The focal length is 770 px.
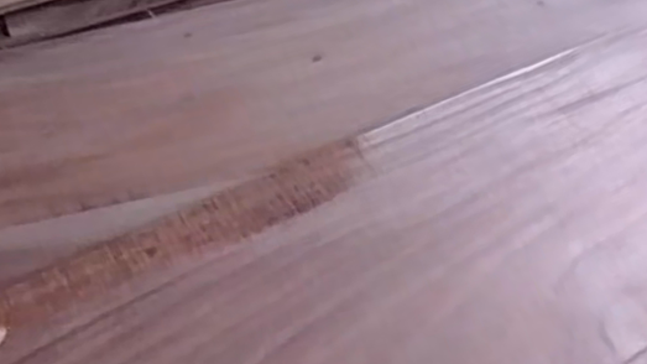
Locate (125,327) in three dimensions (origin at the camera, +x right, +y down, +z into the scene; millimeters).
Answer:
(-147, 108, 591)

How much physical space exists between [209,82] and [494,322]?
38.5cm

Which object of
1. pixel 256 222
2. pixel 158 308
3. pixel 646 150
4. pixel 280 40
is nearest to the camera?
pixel 158 308

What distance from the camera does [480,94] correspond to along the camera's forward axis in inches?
30.79

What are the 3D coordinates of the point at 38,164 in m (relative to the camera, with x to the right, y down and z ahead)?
(-0.264, -0.017, 0.737)

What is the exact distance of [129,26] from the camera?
0.856m

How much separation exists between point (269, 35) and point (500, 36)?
26.6cm

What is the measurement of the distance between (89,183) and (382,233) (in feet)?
0.900

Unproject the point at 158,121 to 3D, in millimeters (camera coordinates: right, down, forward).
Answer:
(-161, -60, 770)

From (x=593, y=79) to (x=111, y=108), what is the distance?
0.506 meters

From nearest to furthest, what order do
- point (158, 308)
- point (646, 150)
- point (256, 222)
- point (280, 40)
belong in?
point (158, 308) < point (256, 222) < point (646, 150) < point (280, 40)

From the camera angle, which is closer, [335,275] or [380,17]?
[335,275]

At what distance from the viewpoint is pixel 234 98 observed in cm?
80.1

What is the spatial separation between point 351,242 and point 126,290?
185 millimetres

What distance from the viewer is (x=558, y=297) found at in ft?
2.099

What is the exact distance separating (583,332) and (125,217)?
15.81 inches

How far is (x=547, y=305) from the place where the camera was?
0.635m

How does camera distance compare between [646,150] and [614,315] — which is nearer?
[614,315]

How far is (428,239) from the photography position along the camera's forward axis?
2.189ft

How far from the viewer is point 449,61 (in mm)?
835

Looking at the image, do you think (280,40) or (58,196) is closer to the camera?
(58,196)

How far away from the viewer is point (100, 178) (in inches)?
28.49

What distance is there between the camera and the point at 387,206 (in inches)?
26.91
